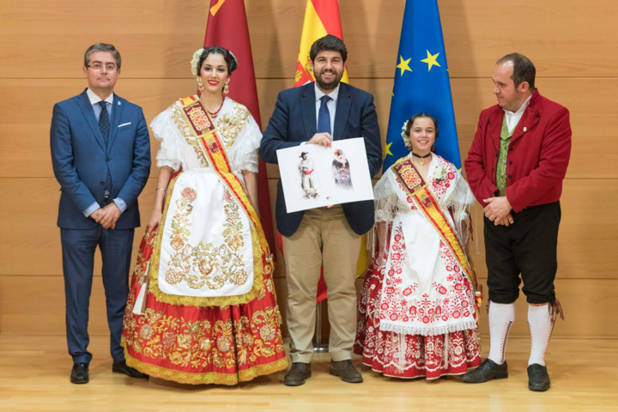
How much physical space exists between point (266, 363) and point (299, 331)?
0.73ft

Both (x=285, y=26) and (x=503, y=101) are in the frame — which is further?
(x=285, y=26)

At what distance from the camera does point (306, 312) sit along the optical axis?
3.12 meters

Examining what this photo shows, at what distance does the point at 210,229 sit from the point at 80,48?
5.37ft

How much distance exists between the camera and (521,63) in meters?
2.91

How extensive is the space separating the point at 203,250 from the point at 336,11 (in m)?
1.49

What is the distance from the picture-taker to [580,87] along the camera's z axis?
383 centimetres

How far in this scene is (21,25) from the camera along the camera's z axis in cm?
386

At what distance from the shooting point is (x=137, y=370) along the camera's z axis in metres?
3.09

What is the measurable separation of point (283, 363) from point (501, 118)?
1501mm

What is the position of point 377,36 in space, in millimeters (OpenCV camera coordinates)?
(396, -983, 3850)

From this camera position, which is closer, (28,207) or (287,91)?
(287,91)

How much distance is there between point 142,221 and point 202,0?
1337 mm

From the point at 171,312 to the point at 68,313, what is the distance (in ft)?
1.81

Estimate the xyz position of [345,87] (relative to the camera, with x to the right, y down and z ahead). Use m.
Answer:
(0.17, -0.55, 3.09)

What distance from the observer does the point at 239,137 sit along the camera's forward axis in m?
3.10

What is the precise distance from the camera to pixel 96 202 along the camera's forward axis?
3.04 meters

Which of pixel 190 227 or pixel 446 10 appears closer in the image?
pixel 190 227

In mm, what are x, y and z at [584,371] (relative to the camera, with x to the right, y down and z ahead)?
(1364, 819, 3291)

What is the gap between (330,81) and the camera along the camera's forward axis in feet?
9.82

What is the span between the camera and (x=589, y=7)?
3807mm
